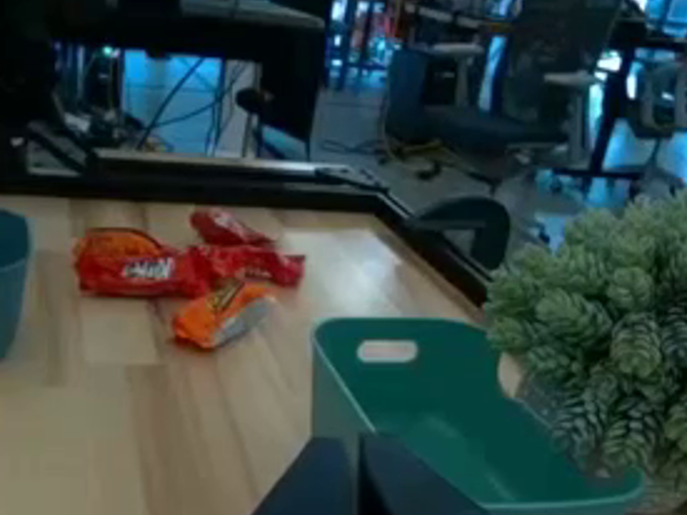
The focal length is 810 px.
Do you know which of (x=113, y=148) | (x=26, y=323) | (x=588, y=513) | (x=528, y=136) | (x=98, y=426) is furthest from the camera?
(x=528, y=136)

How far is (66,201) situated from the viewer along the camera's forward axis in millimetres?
692

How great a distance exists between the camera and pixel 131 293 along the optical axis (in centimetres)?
53.5

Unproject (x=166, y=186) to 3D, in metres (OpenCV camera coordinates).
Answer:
(-0.164, -0.064, 0.741)

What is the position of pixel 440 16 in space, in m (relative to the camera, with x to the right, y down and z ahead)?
(0.438, -1.115, 3.985)

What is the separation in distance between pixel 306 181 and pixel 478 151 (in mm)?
2673

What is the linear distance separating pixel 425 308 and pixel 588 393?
0.256 meters

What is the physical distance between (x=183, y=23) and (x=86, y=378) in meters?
0.740

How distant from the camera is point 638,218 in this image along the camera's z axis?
376 millimetres

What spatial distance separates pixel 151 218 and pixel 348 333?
1.112 ft

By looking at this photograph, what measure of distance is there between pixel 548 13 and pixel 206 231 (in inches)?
121.59

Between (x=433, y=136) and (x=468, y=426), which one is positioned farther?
(x=433, y=136)

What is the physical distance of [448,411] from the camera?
43.1cm

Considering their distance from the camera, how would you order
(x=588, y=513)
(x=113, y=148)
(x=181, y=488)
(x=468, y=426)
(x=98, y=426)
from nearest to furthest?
(x=588, y=513)
(x=181, y=488)
(x=98, y=426)
(x=468, y=426)
(x=113, y=148)

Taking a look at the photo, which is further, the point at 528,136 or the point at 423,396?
the point at 528,136

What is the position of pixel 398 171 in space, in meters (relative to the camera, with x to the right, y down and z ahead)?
(0.237, -0.383, 3.807)

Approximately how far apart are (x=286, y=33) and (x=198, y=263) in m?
0.626

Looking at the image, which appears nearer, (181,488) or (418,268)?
(181,488)

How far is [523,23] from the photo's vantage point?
3.460 metres

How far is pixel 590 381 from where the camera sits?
0.351 meters

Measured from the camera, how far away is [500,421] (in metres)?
0.402

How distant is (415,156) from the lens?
3.870 metres

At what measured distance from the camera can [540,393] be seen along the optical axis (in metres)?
0.371
